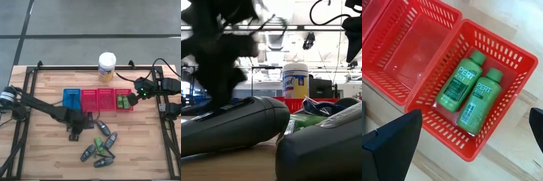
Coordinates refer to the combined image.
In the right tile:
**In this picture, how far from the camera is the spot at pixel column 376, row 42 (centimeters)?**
27.1 centimeters

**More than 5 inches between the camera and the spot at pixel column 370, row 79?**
yes

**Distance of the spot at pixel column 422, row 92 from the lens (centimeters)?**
23.5 centimeters

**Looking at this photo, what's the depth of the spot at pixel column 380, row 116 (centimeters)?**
30.3 centimeters

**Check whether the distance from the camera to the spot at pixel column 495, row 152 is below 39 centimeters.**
yes

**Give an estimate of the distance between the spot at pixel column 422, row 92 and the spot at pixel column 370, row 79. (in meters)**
0.080 meters

